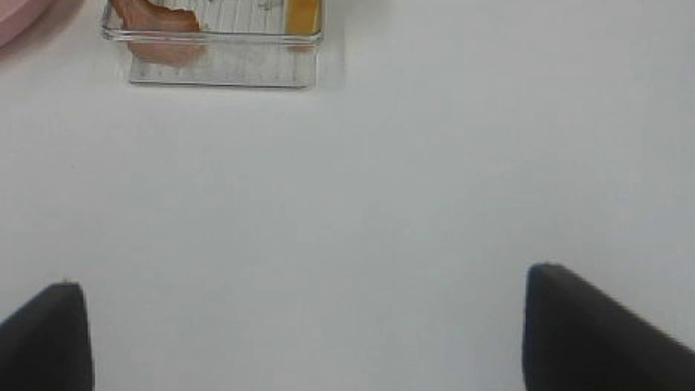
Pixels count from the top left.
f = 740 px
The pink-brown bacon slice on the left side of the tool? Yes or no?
yes

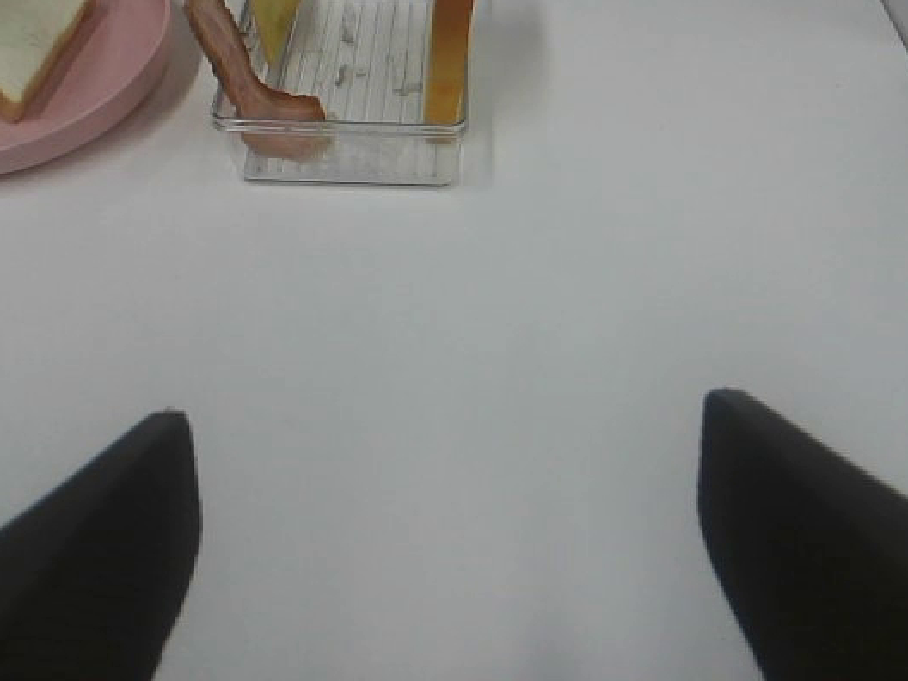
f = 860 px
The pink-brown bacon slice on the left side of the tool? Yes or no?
yes

